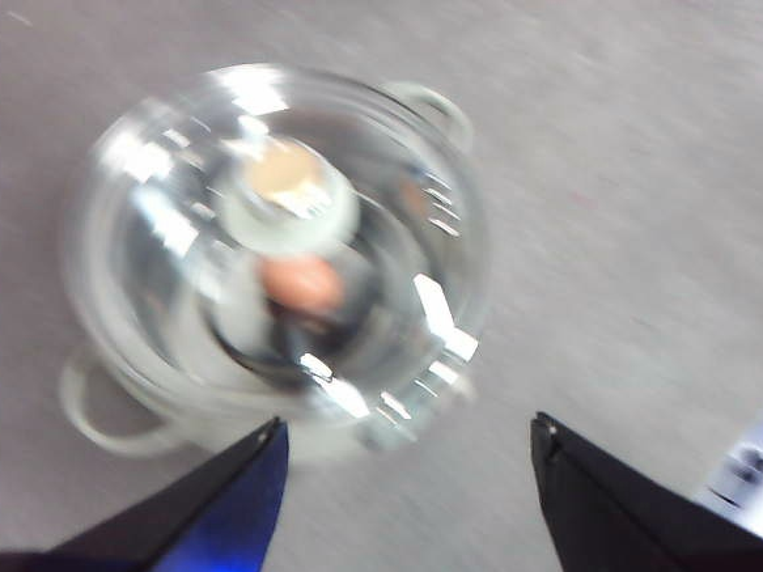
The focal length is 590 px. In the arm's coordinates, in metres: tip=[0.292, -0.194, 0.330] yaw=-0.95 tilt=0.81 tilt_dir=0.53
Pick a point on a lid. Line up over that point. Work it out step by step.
Lid: at (275, 245)
Spot straight below the gripper: (366, 550)
Gap right in the image: about -0.057 m
Gap up in the image: about 0.135 m
Image right, in the arm's axes = (cos(yaw), sin(yaw)) = (cos(-0.95), sin(-0.95)) = (0.582, -0.813)
Image up, in the arm's axes = (-sin(yaw), cos(yaw)) = (0.813, 0.582)
Move = gap right * image right + gap up * image up = -0.057 * (0.582, -0.813) + 0.135 * (0.813, 0.582) = (0.077, 0.125) m
Target = tip + move = (0.292, -0.194) + (0.077, 0.125) = (0.369, -0.069) m
Distance to move = sqrt(0.077^2 + 0.125^2) = 0.147 m
Lined up before moving (within 0.02 m)? 0.147 >= 0.02, so no
